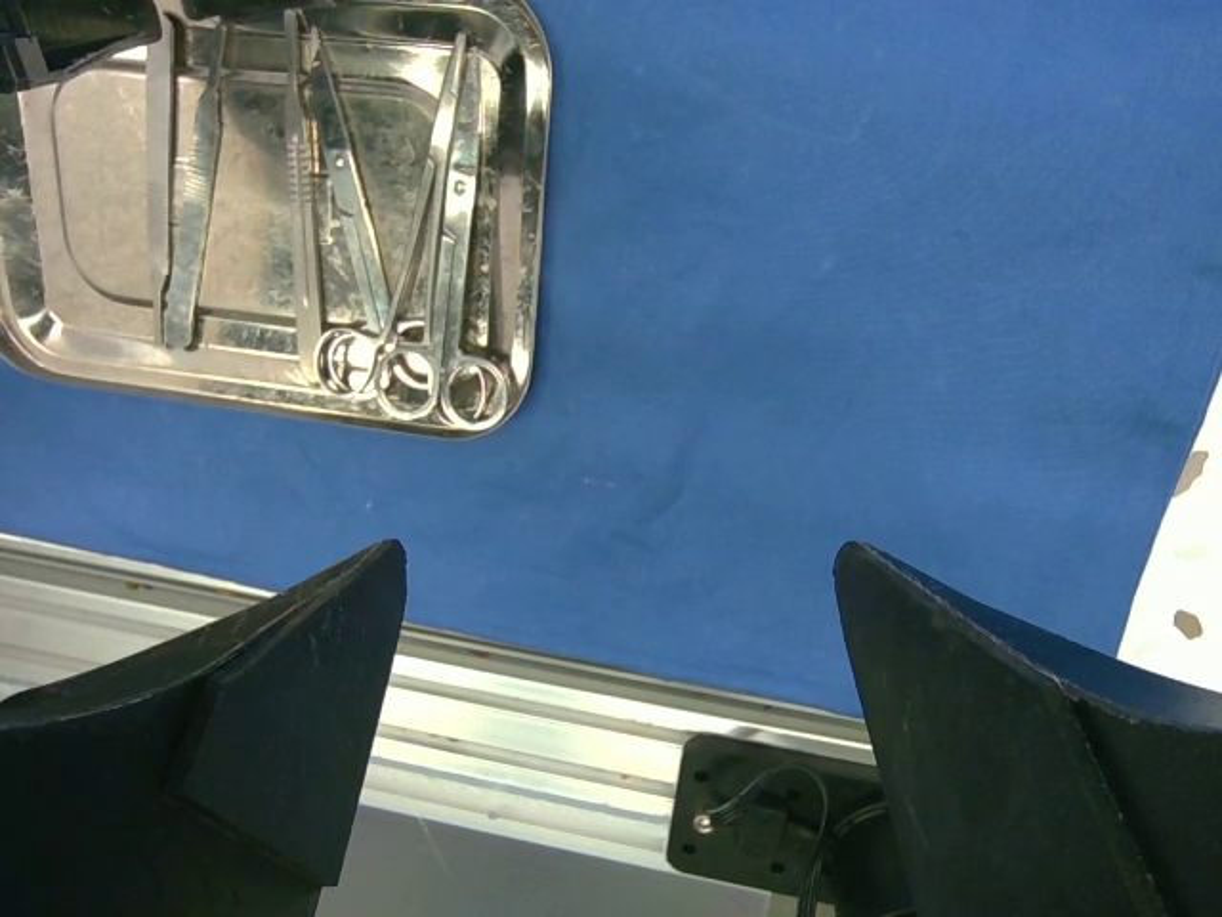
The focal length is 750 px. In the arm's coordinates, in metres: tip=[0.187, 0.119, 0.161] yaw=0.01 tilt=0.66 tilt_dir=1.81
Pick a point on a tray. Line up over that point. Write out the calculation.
Tray: pixel (83, 304)
Spot straight below the gripper: (689, 427)
Offset right in the image ≈ -0.262 m
Offset up in the image ≈ 0.047 m
Image right, in the arm's axes = (cos(yaw), sin(yaw)) = (cos(0.01), sin(0.01)) = (1.000, 0.010)
Image up, in the arm's axes = (-sin(yaw), cos(yaw)) = (-0.010, 1.000)
Move = offset right · image right + offset up · image up = -0.262 · (1.000, 0.010) + 0.047 · (-0.010, 1.000) = (-0.262, 0.044) m
New position = tip + move = (0.187, 0.119) + (-0.262, 0.044) = (-0.075, 0.163) m
Length of the move = √((-0.262)² + 0.044²) = 0.266 m
Lined up before the move (within 0.02 m)? 0.266 ≥ 0.02, so no
